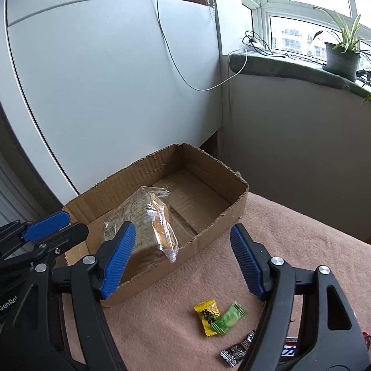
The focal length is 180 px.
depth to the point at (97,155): 31.8 cm.
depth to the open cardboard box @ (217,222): 20.0 cm.
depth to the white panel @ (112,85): 27.8 cm.
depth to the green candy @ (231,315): 16.2 cm.
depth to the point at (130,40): 25.4 cm.
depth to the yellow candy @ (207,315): 16.6 cm.
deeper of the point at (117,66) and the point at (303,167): The point at (303,167).
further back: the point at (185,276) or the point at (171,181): The point at (171,181).
